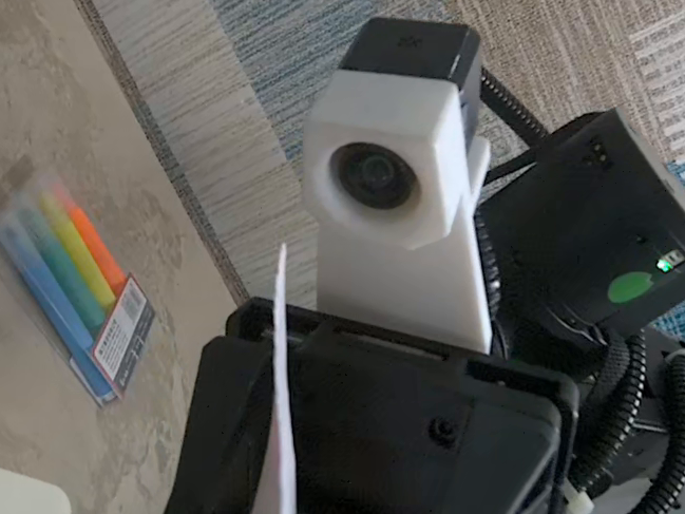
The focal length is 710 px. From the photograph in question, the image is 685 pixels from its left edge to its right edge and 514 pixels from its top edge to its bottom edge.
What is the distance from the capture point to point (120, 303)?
0.49 meters

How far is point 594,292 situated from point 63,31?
50.7cm

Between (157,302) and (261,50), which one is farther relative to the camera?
(261,50)

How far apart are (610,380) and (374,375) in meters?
0.12

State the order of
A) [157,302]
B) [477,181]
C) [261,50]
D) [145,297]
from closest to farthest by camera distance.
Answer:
[477,181]
[145,297]
[157,302]
[261,50]

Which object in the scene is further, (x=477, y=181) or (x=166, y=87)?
(x=166, y=87)

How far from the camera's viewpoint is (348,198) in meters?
0.17

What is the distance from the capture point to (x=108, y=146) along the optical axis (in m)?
0.59

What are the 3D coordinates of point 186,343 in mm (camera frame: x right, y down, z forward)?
(-136, 66, 595)

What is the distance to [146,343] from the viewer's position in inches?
19.99

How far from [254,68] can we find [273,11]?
5.6 cm

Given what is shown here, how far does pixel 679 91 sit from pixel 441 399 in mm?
590

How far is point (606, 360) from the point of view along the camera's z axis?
269mm

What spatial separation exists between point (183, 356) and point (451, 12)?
383mm

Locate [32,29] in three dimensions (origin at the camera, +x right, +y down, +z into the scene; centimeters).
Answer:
(-25.2, -17.2, 54.1)

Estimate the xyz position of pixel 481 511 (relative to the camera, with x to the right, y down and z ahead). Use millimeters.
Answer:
(29, 51, 162)

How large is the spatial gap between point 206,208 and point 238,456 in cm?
60.4

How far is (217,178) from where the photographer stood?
0.75 metres

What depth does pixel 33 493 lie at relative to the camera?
0.38 meters

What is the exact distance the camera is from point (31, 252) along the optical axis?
42.7 cm

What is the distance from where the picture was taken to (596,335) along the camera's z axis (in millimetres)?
265

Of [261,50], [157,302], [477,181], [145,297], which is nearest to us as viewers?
[477,181]
